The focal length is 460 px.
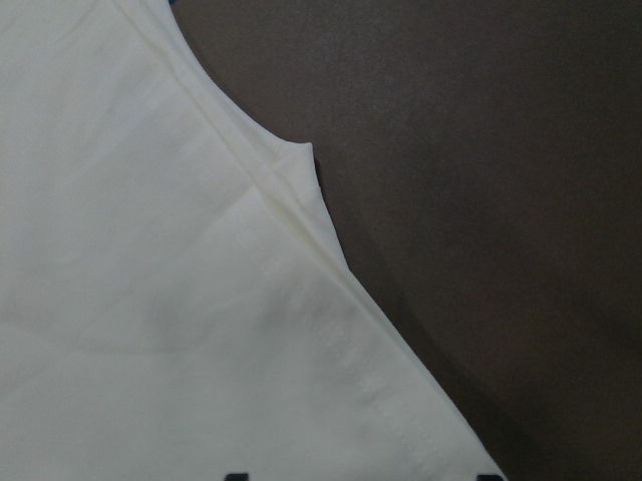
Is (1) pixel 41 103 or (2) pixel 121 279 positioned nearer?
(2) pixel 121 279

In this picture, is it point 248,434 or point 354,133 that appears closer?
point 248,434

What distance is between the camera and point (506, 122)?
0.19 metres

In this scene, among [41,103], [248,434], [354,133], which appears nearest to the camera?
[248,434]

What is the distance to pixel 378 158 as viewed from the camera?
7.94 inches

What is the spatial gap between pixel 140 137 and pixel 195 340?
0.369 feet

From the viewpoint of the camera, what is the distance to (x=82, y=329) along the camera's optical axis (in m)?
0.22

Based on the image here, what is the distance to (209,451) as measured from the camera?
186 millimetres

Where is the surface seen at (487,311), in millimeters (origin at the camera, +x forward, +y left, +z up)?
(172, -61, -27)

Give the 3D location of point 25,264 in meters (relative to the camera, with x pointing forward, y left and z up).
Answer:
(0.239, 0.153, -0.013)

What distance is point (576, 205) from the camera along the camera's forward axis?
17.4 centimetres

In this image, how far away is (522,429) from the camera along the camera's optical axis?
0.16 meters

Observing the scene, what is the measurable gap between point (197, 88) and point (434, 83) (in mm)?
121

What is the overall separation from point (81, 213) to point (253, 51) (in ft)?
0.40

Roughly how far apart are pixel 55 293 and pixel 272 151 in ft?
0.42

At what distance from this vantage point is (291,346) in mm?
189

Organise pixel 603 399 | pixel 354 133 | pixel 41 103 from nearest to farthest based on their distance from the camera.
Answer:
pixel 603 399
pixel 354 133
pixel 41 103

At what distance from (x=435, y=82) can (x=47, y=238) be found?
207mm

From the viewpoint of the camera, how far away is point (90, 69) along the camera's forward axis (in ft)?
0.88

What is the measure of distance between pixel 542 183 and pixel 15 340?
0.815 ft

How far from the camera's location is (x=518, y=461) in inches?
6.17

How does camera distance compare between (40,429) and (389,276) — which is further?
(40,429)

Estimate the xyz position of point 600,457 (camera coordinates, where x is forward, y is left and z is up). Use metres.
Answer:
(0.150, -0.091, -0.071)
